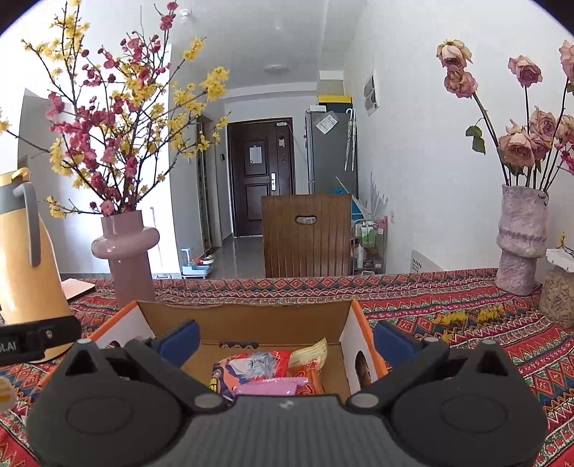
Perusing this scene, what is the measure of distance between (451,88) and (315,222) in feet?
2.640

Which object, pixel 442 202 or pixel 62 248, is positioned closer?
pixel 442 202

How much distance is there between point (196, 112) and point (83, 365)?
45.6 centimetres

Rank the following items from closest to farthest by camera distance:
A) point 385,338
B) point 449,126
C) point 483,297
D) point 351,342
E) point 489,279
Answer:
point 385,338 < point 351,342 < point 483,297 < point 489,279 < point 449,126

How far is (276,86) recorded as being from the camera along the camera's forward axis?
3.711 meters

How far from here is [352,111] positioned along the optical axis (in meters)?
2.643

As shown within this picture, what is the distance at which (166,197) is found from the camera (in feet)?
8.383

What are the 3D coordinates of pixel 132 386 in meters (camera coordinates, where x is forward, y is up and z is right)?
(0.054, -0.032, -0.039)

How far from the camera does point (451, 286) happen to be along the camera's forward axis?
0.517 m

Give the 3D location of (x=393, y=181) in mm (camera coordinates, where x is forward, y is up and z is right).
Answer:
(1705, 541, 738)

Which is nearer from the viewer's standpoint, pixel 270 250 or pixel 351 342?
pixel 351 342

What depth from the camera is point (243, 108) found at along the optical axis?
13.209 feet

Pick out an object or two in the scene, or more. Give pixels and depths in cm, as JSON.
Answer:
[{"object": "tabletop", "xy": [448, 302], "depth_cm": 44.9}, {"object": "pink packet", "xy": [269, 388], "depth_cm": 19.8}]

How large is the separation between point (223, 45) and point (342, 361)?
345.3cm

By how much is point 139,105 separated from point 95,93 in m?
3.087

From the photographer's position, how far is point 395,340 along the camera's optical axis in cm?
10.5

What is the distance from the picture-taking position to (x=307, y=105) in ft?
13.156

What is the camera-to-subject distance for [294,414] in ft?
0.168
